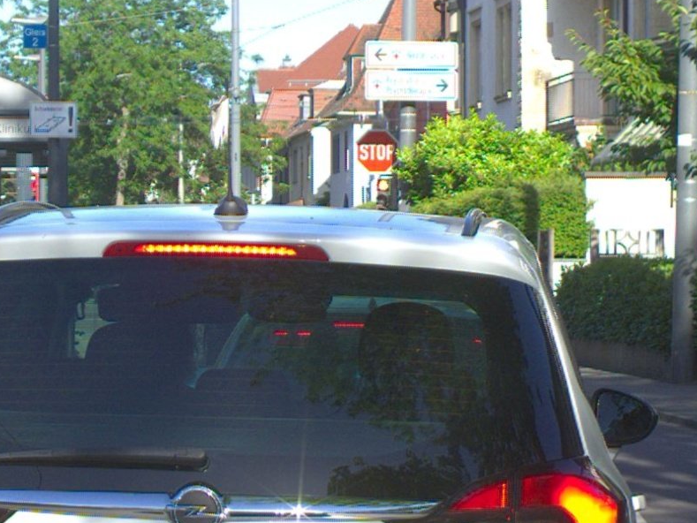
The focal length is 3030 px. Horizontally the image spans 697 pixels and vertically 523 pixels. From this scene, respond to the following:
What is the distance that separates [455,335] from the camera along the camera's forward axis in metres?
5.93

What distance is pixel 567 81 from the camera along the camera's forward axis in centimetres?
6724

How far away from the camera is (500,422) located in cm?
591

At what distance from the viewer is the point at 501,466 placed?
230 inches

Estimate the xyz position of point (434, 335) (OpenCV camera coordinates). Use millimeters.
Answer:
(167, 142, 5887)

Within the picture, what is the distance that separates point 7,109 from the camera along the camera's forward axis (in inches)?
1231

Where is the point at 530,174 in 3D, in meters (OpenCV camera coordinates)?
(3.41, -1.63, 57.14)

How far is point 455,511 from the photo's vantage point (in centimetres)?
595

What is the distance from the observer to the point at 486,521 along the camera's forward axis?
18.9 ft

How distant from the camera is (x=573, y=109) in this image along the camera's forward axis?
67.3 metres

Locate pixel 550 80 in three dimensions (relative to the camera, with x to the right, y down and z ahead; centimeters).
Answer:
(446, -395, 6716)

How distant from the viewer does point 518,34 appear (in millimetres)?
71584
